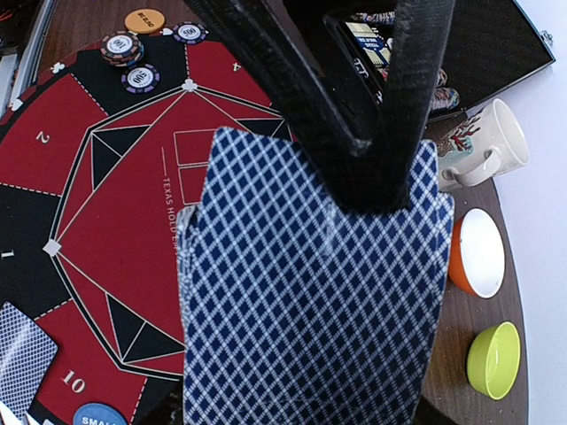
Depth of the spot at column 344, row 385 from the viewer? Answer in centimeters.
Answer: The spot at column 344, row 385 sits about 6.1 cm away.
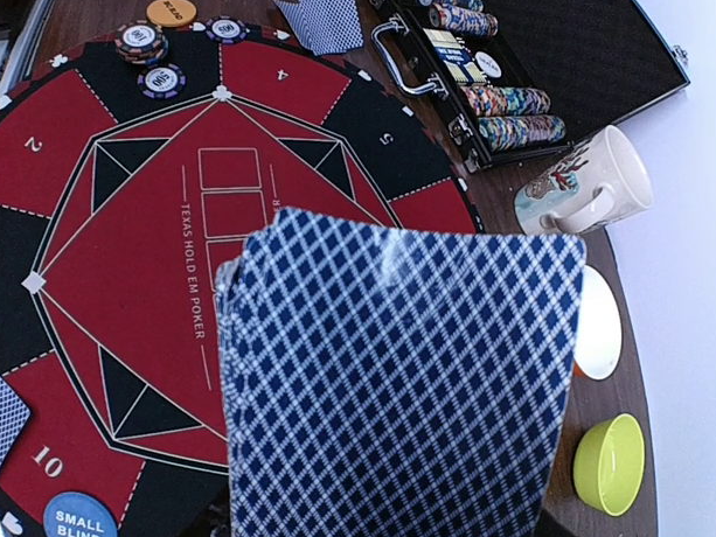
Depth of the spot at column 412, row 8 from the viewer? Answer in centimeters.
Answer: The spot at column 412, row 8 sits about 44.4 cm away.
